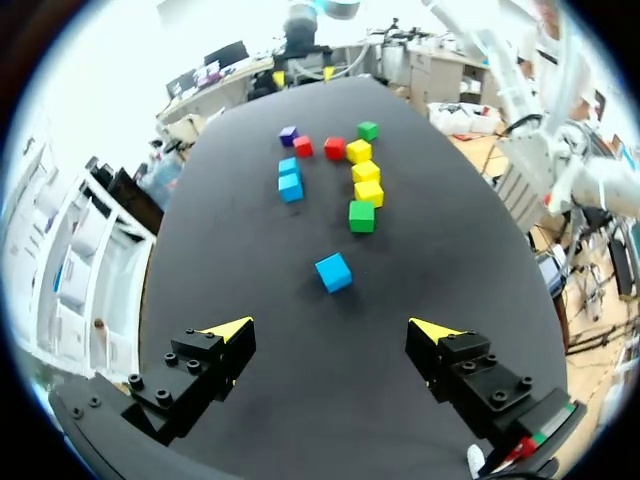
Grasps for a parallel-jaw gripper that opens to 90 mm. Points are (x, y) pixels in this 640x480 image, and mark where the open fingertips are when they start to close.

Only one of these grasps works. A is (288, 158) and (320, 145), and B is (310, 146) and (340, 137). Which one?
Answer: A

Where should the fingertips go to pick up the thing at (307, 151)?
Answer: [[292, 154], [315, 146]]

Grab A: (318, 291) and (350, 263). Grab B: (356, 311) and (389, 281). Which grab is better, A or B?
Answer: A

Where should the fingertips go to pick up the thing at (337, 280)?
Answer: [[315, 287], [354, 267]]

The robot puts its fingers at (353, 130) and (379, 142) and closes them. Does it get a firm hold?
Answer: Yes

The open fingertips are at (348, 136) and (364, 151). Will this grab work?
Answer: No

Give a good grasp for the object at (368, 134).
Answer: [[350, 135], [385, 135]]

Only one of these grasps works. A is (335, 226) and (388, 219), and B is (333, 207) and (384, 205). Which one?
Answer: A

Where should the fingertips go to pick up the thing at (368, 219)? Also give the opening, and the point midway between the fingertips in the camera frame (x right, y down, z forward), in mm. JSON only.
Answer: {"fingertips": [[343, 220], [381, 220]], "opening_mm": 52, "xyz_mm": [45, -33, 283]}

